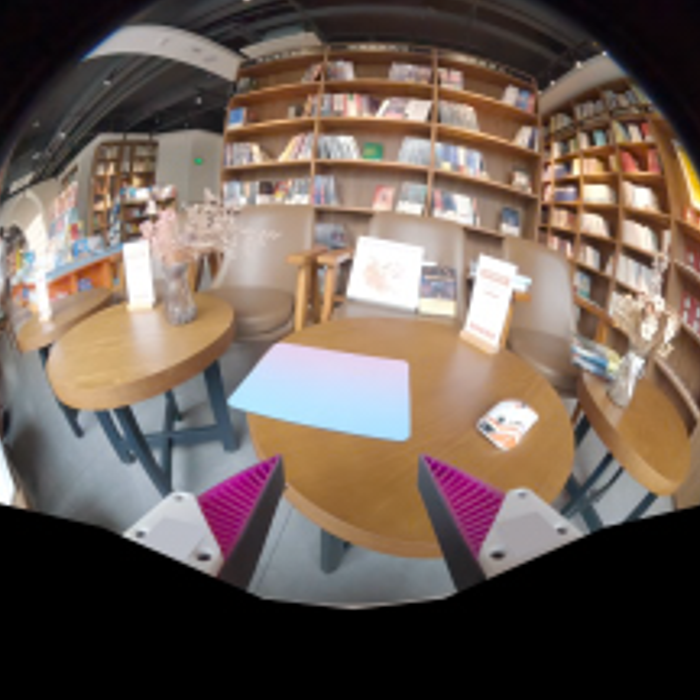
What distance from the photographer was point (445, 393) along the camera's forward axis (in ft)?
1.503

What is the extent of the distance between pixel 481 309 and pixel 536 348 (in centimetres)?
48.2

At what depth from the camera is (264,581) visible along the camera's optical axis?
0.516m

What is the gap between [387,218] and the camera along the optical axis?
1184 mm

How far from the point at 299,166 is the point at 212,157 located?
4.720 meters

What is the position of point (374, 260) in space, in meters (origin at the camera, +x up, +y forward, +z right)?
(0.376, 1.154, 0.102)

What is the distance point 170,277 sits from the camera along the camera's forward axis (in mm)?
552

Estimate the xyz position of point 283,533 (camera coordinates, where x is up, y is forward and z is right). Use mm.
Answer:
(-522, 670, -192)

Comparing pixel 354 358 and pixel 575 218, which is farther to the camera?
pixel 575 218

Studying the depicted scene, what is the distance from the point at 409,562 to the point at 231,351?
1.411 m

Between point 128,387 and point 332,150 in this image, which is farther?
point 332,150

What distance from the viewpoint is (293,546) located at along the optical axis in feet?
2.082

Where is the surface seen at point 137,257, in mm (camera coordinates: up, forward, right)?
(271, 617, -621)

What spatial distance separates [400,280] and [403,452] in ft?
2.984

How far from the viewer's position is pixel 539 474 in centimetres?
29.4

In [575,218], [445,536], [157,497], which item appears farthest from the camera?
[575,218]

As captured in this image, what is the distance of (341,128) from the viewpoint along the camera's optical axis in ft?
5.670

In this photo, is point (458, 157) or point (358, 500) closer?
point (358, 500)

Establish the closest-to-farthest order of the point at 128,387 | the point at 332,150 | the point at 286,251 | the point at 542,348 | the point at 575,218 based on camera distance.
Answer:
1. the point at 128,387
2. the point at 542,348
3. the point at 286,251
4. the point at 332,150
5. the point at 575,218

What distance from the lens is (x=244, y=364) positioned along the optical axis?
1.462 metres

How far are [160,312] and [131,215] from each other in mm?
5015

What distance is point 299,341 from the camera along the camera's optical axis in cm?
57.9

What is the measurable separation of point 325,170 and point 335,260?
1536mm
